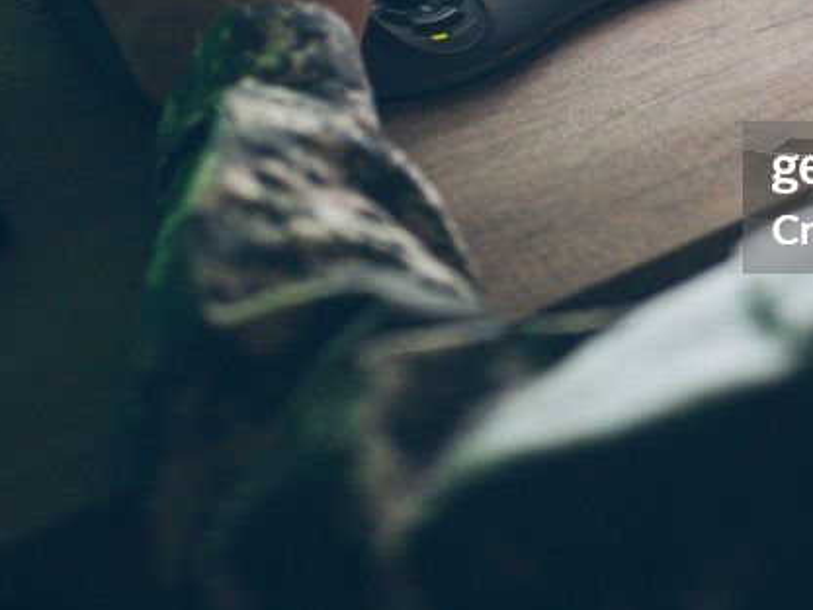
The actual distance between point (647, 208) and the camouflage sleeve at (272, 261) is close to 0.22 metres.
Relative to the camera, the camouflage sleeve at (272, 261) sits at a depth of 1.04 metres.
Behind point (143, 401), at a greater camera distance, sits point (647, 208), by 0.16 metres.
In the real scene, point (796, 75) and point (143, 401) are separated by 0.42 metres, point to point.
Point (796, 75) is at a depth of 1.28 metres.
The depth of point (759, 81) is 1.28 metres.
